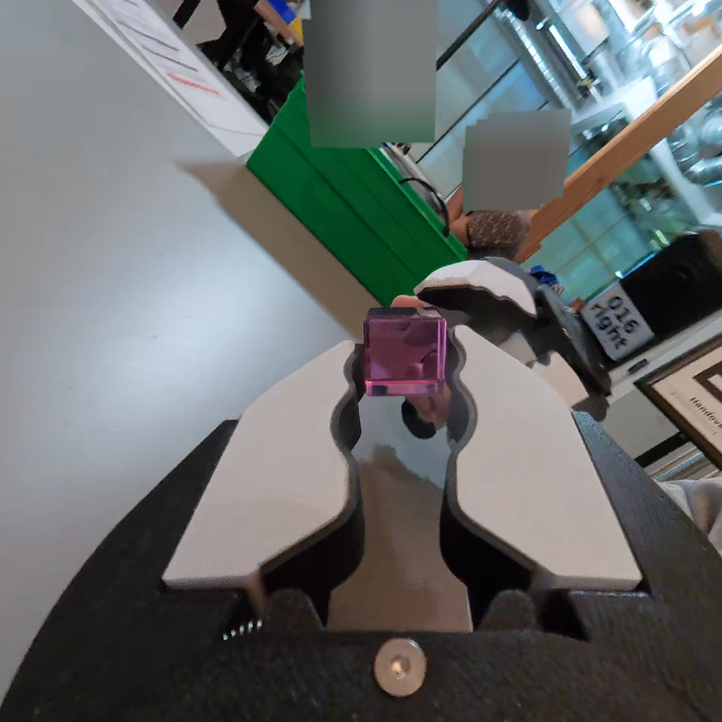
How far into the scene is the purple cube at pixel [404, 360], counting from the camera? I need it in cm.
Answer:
13.2 cm.
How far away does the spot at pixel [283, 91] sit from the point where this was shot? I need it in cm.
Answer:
342.8 cm.
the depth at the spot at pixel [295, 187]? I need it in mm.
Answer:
458 mm.
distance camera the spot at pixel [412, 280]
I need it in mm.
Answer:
480 mm.
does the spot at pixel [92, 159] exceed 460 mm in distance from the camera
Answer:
Nope.
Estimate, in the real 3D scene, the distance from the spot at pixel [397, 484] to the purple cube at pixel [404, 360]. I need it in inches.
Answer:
6.2 in.
